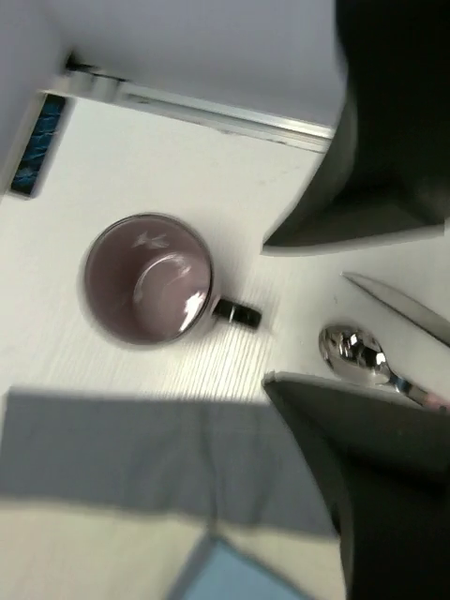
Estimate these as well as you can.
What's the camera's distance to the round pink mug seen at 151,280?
32.4 centimeters

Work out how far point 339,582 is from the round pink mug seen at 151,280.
28.1 centimeters

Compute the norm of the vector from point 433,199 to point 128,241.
23.3 centimeters

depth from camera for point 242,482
28.9 centimeters

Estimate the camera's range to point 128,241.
27.5 centimeters

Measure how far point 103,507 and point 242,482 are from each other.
11.7 centimeters

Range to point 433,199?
7.5 centimeters

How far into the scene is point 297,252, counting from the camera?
31.5 centimeters

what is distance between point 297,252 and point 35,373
25.4 centimeters

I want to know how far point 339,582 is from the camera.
27.4 centimeters

